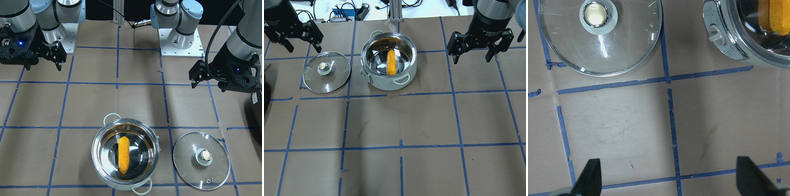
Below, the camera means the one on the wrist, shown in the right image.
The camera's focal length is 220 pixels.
Is the lid at column 567, row 40 left or right of the gripper, and by how much?
A. left: 18 centimeters
B. right: 18 centimeters
A
Am I supposed to move up or down in my camera frame to point at the lid at column 567, row 40?
A. up
B. down
A
fingertips to the lid at column 567, row 40, forward component along the tool axis only?
A. 30 centimeters
B. 9 centimeters
C. 16 centimeters
D. 55 centimeters
A
